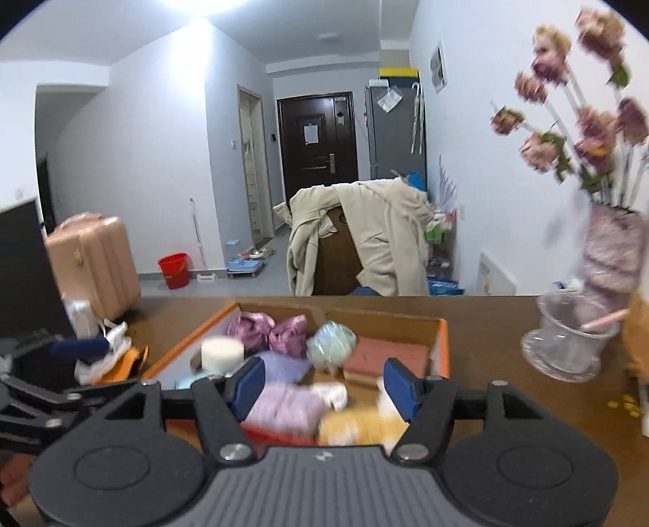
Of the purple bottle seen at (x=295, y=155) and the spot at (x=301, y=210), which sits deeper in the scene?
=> No purple bottle in this image.
